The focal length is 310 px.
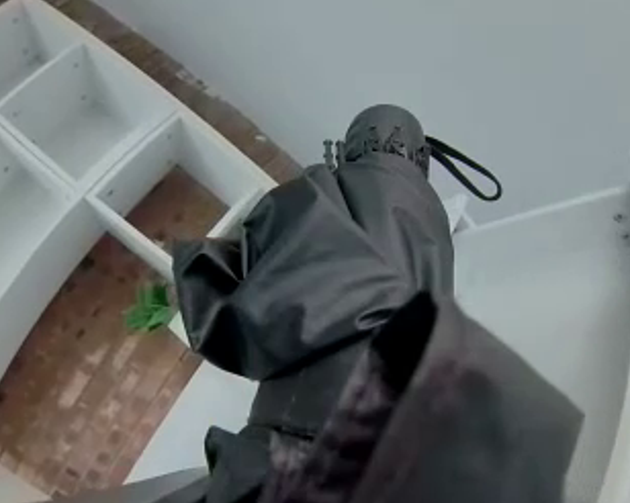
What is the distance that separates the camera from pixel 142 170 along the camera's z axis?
70.5 centimetres

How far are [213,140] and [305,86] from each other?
323mm

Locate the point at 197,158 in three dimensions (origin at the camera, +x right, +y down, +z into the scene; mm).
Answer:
(-305, -250, 794)

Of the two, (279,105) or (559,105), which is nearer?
(559,105)

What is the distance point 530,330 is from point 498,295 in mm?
83

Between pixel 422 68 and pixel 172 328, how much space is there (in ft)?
2.740

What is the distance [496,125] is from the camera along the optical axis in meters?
0.630

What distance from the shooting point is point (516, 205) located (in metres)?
0.744

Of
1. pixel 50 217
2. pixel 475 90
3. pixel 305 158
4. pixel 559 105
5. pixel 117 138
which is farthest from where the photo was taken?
pixel 305 158

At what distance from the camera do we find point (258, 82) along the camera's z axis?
93.3cm

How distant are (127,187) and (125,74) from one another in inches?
10.92

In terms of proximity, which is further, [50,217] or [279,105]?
[279,105]

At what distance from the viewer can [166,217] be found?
920 mm

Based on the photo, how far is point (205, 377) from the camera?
2.556ft

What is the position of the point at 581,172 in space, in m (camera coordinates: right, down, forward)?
(0.589, -0.204, 0.568)

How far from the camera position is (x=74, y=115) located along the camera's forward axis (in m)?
0.786

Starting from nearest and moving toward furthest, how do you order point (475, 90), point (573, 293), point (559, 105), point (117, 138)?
point (573, 293) → point (559, 105) → point (475, 90) → point (117, 138)

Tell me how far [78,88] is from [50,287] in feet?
1.798

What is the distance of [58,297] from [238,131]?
78.6 centimetres

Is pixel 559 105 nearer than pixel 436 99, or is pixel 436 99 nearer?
pixel 559 105

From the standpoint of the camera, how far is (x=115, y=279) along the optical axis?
81.6cm

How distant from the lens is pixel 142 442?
727 mm

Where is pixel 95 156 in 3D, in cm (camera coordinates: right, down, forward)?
(-63.3, -29.9, 80.7)
